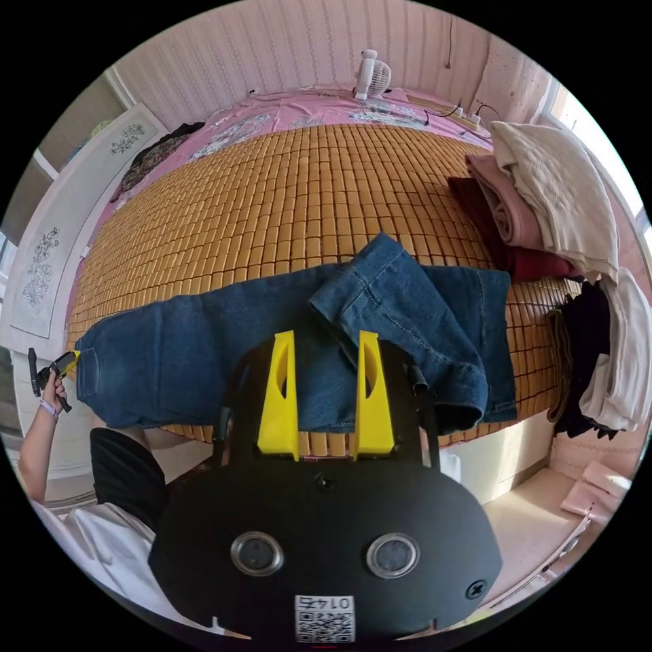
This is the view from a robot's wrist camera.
The z-distance from the camera to pixel (304, 440) is 201 millimeters.
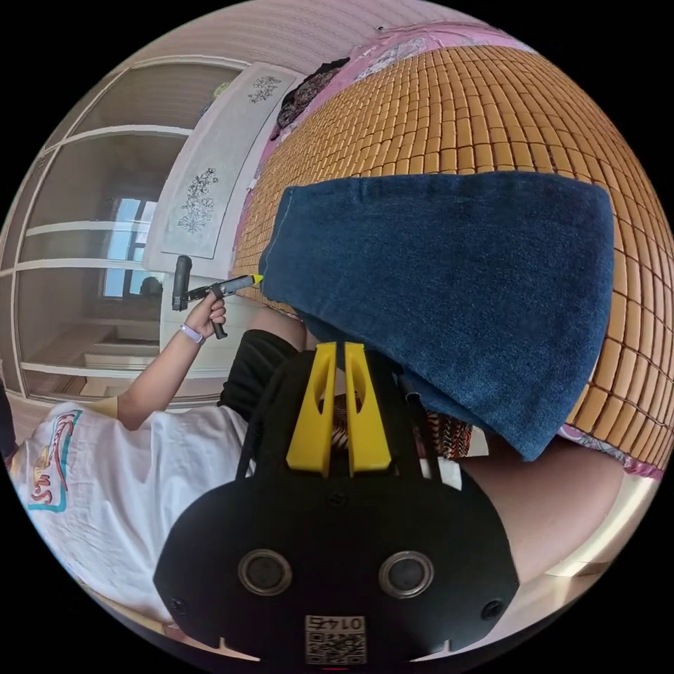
The z-distance from the camera to pixel (380, 448) is 61 millimeters.
